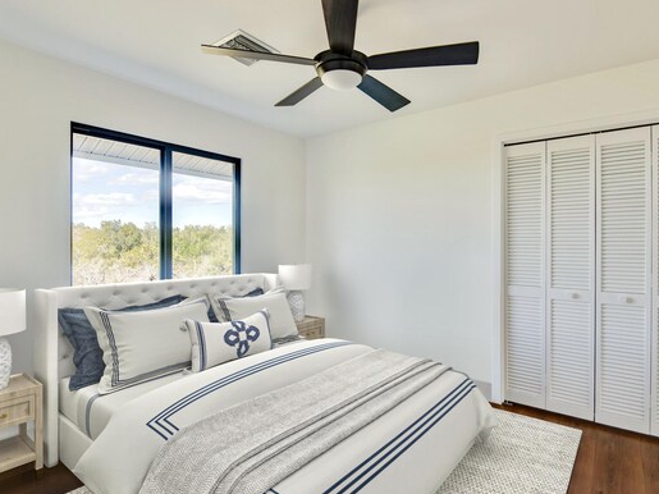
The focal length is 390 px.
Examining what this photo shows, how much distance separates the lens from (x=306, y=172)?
186 inches

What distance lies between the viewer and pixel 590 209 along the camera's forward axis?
9.41ft

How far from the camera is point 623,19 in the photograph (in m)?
2.12

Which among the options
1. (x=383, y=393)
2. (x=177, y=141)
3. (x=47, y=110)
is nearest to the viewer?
(x=383, y=393)

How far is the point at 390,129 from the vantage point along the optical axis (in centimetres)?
395

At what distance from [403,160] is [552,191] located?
1.38 meters

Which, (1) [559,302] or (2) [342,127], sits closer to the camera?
(1) [559,302]

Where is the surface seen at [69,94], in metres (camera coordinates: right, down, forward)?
(-1.80, -1.07, 2.86)

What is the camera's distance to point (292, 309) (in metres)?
3.92

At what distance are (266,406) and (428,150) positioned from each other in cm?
275

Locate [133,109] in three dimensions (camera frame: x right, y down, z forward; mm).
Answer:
(-1534, -1084, 3196)

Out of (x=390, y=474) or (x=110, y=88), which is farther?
(x=110, y=88)

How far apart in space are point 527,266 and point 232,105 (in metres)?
2.95

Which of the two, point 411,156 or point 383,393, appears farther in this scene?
point 411,156

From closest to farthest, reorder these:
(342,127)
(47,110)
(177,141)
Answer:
(47,110) → (177,141) → (342,127)

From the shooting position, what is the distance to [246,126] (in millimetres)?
4061

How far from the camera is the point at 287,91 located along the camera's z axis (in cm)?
324

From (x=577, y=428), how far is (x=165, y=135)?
4.00 m

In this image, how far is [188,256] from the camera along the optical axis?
3622 millimetres

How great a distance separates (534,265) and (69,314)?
3382mm

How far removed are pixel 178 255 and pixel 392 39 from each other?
2.46 meters

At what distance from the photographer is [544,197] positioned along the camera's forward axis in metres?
3.08

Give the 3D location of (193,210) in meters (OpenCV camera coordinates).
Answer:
(-1.24, -0.34, 3.70)
